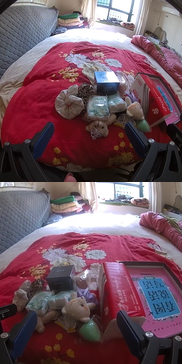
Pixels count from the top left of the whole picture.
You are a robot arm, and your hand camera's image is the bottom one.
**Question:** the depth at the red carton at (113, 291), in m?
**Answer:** 0.220 m

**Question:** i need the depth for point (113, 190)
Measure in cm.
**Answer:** 278.8 cm

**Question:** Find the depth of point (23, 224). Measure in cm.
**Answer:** 93.1 cm

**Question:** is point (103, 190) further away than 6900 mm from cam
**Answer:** no

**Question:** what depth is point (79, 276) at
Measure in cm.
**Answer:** 31.9 cm

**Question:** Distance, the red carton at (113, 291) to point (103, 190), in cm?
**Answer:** 369.1 cm

